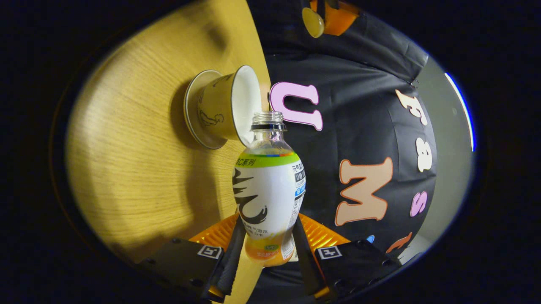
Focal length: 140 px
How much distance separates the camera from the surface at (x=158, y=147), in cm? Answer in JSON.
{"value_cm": 6.7}
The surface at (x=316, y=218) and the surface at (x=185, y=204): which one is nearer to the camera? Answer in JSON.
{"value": "surface at (x=185, y=204)"}
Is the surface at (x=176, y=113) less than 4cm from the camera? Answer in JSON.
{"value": false}
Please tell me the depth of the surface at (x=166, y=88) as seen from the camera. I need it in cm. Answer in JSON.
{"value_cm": 6.3}
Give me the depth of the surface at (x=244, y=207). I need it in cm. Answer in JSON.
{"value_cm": 9.4}
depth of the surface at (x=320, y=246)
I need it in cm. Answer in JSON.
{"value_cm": 7.1}
